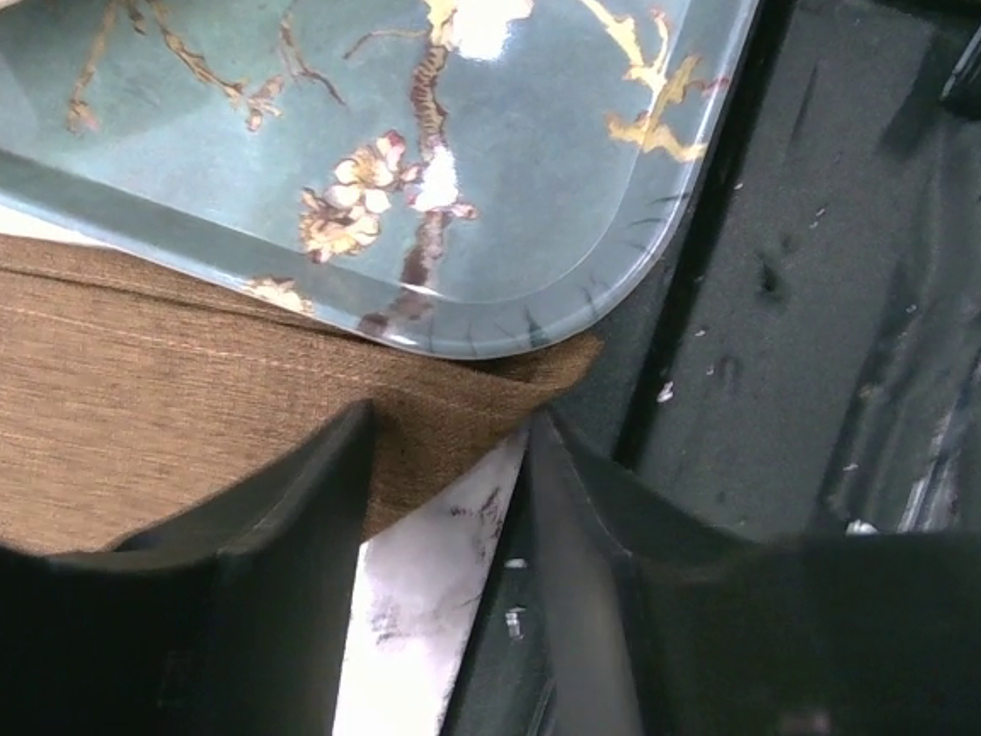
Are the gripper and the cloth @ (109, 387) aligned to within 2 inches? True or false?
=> false
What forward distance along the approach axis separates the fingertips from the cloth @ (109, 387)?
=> Roughly 0.5 inches ahead of the tips.
